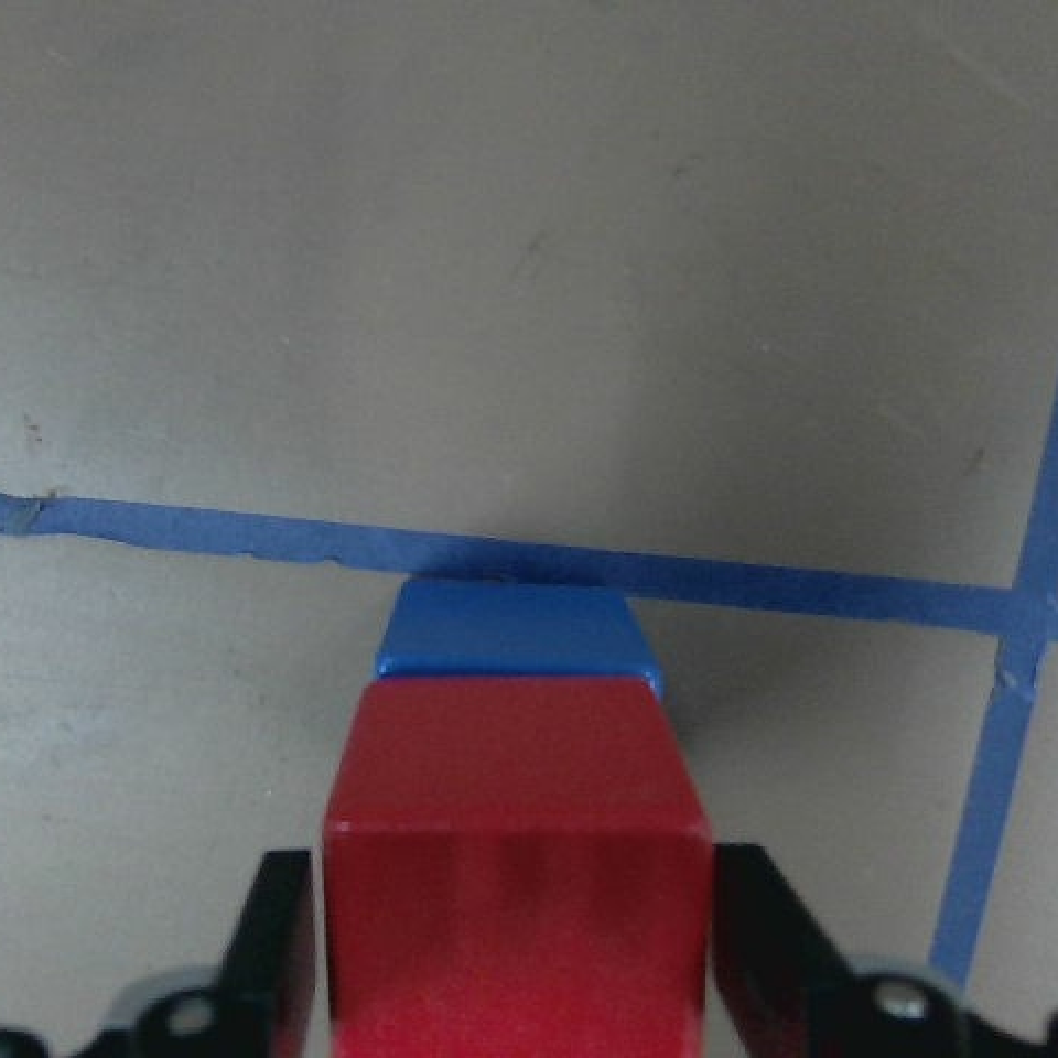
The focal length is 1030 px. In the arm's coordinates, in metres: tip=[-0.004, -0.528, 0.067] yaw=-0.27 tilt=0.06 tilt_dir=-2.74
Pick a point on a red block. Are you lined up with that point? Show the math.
Red block: pixel (521, 849)
Spot straight below the gripper: (509, 898)
Error right in the image ≈ 0.001 m
Error up in the image ≈ 0.021 m
Image right, in the arm's axes = (cos(yaw), sin(yaw)) = (cos(-0.27), sin(-0.27)) = (0.964, -0.267)
Image up, in the arm's axes = (-sin(yaw), cos(yaw)) = (0.267, 0.964)
Move = error right * image right + error up * image up = 0.001 * (0.964, -0.267) + 0.021 * (0.267, 0.964) = (0.007, 0.020) m
Goal = tip + move = (-0.004, -0.528) + (0.007, 0.020) = (0.003, -0.508) m
Distance to move = sqrt(0.007^2 + 0.020^2) = 0.021 m
Lined up (within 0.02 m)? 0.021 >= 0.02, so no
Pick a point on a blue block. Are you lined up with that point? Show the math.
Blue block: pixel (452, 627)
Spot straight below the gripper: (509, 898)
Error right in the image ≈ -0.009 m
Error up in the image ≈ 0.034 m
Image right, in the arm's axes = (cos(yaw), sin(yaw)) = (cos(-0.27), sin(-0.27)) = (0.964, -0.267)
Image up, in the arm's axes = (-sin(yaw), cos(yaw)) = (0.267, 0.964)
Move = error right * image right + error up * image up = -0.009 * (0.964, -0.267) + 0.034 * (0.267, 0.964) = (0.000, 0.035) m
Goal = tip + move = (-0.004, -0.528) + (0.000, 0.035) = (-0.004, -0.493) m
Distance to move = sqrt(0.000^2 + 0.035^2) = 0.035 m
Lined up (within 0.02 m)? 0.035 >= 0.02, so no
